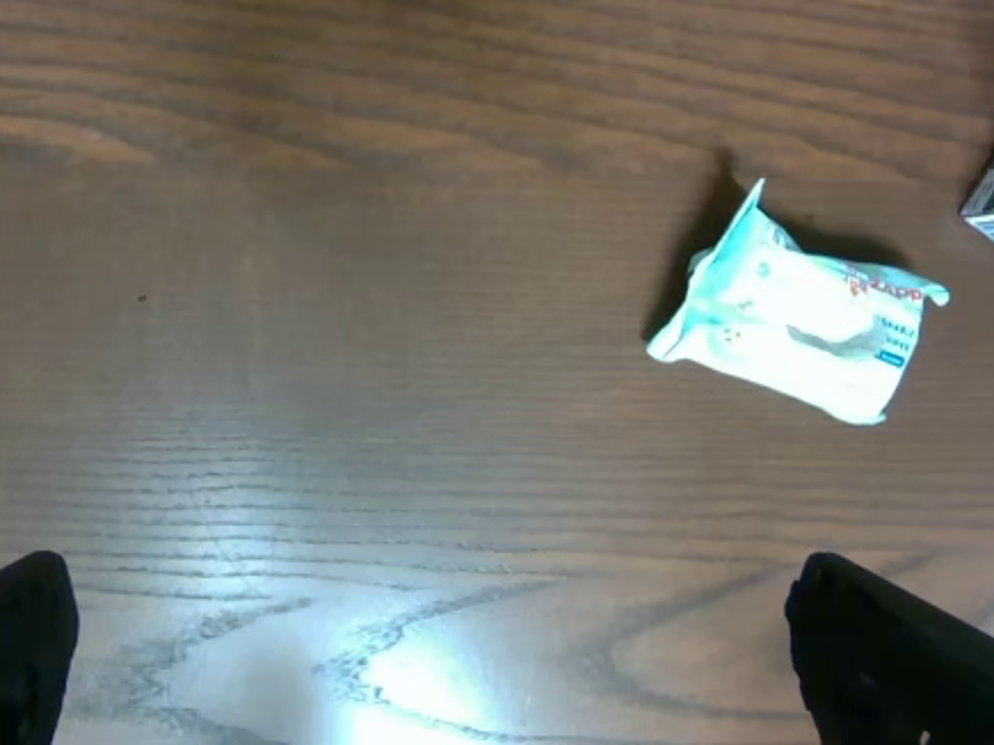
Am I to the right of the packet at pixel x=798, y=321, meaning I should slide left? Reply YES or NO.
NO

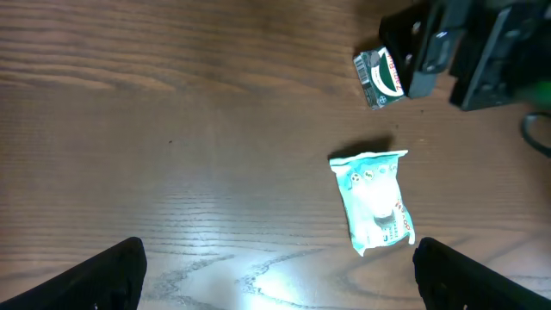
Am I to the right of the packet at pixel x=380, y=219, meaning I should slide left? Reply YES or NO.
NO

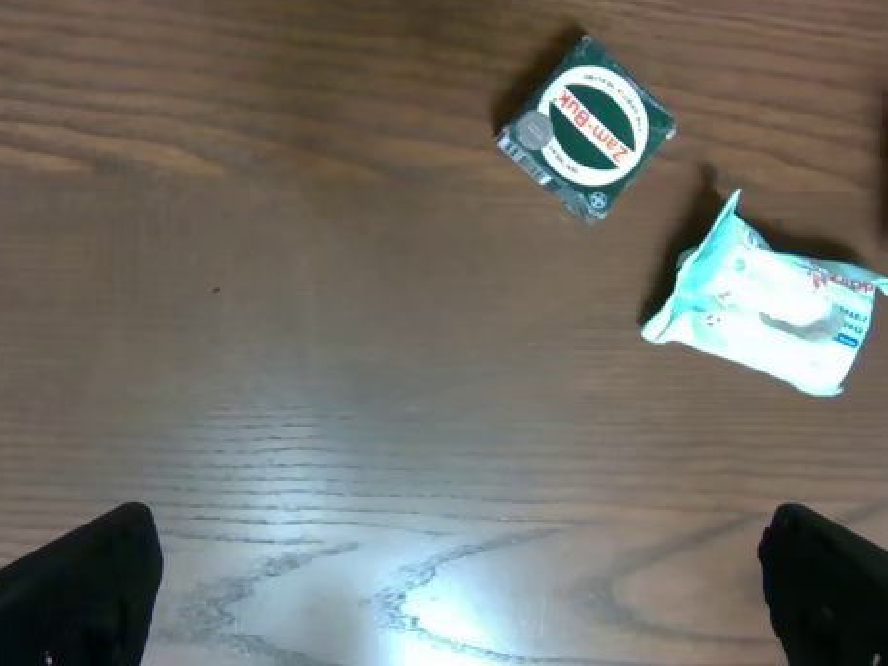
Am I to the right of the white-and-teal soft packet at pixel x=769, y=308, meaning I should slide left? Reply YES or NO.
NO

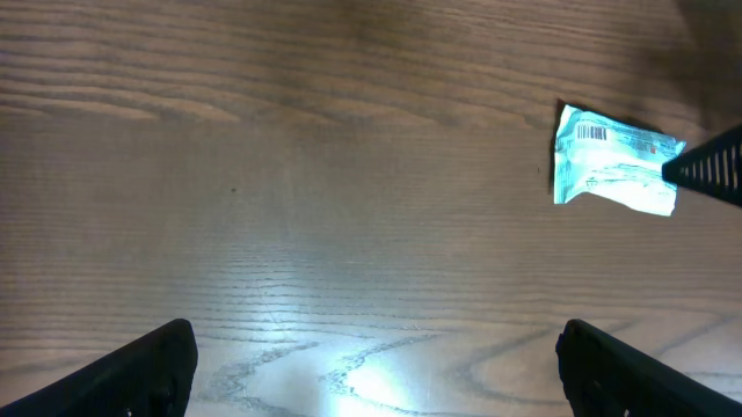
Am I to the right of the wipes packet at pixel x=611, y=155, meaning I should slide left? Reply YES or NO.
NO

